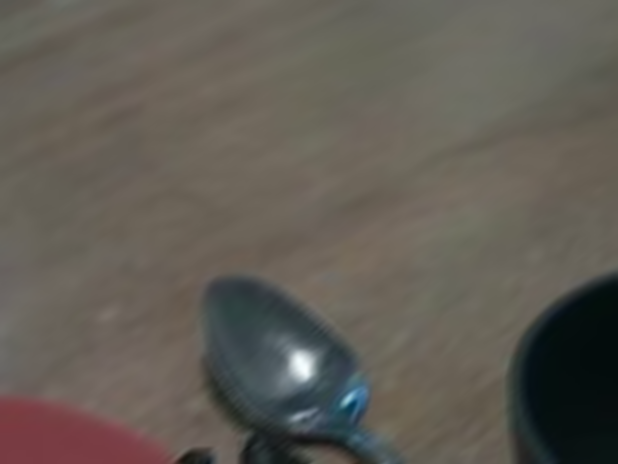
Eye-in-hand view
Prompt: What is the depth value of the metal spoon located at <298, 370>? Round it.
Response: Approximately 0.28 m.

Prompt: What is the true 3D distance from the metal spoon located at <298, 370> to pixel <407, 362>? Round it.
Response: Approximately 0.03 m.

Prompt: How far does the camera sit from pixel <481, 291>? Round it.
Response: Approximately 0.32 m.

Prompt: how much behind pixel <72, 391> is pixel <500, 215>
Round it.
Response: Approximately 0.07 m.

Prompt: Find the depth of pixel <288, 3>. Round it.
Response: Approximately 0.56 m.

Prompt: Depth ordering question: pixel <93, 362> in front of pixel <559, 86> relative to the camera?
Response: Yes.

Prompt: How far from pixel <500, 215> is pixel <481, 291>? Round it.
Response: Approximately 0.05 m.

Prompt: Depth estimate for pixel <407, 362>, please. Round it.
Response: Approximately 0.29 m.

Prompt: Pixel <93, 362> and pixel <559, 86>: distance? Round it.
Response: Approximately 0.24 m.

